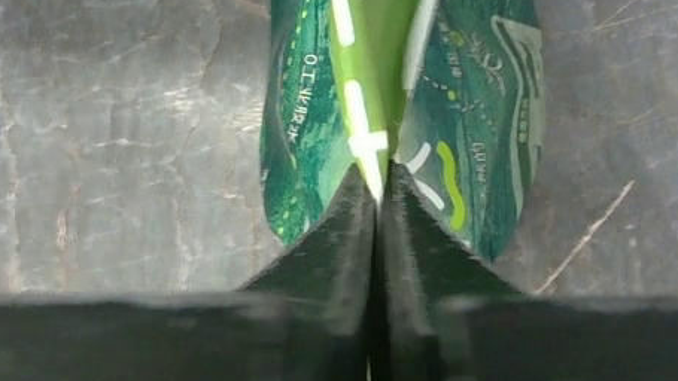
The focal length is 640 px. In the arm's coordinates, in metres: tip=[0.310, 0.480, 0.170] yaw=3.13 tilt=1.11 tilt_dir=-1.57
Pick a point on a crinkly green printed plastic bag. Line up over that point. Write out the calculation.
Crinkly green printed plastic bag: pixel (406, 82)
Spot straight below the gripper: (379, 178)
Error right in the image ~ 0.006 m
Error up in the image ~ 0.019 m
Image right, in the arm's axes = (cos(yaw), sin(yaw)) = (cos(3.13), sin(3.13)) = (-1.000, 0.012)
Image up, in the arm's axes = (-sin(yaw), cos(yaw)) = (-0.012, -1.000)
Move = error right * image right + error up * image up = 0.006 * (-1.000, 0.012) + 0.019 * (-0.012, -1.000) = (-0.006, -0.019) m
New position = tip + move = (0.310, 0.480) + (-0.006, -0.019) = (0.304, 0.461) m
Length of the move = sqrt((-0.006)**2 + (-0.019)**2) = 0.01992 m
Lined up before the move (within 0.02 m)? 0.01992 < 0.02, so yes
